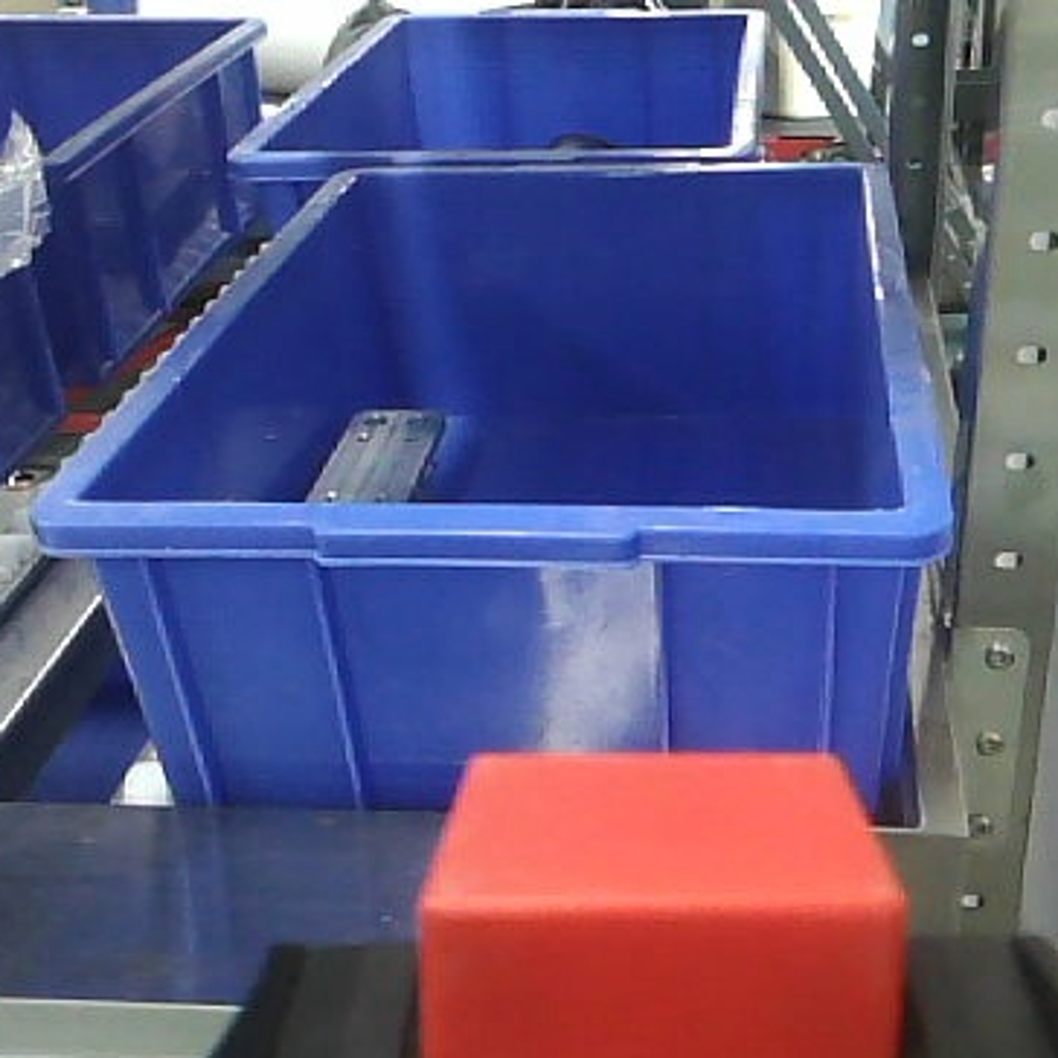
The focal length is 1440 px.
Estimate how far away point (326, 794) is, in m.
0.61
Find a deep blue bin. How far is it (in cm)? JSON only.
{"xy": [437, 88], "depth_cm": 128.8}
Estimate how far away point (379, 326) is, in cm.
91.9
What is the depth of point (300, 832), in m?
0.58
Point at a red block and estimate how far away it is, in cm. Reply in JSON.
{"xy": [664, 937], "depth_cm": 9.2}
